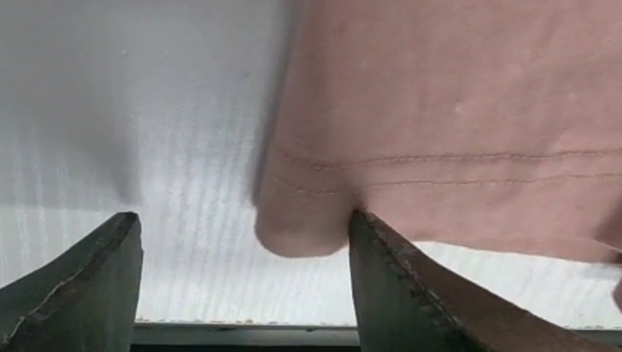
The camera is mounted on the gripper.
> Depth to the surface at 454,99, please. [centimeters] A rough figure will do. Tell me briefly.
In camera coordinates, the surface at 454,99 has a depth of 15 cm.
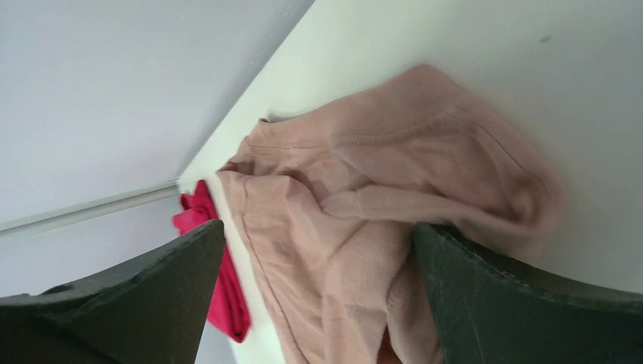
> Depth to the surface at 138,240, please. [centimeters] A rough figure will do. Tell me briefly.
In camera coordinates, the surface at 138,240 has a depth of 66 cm.
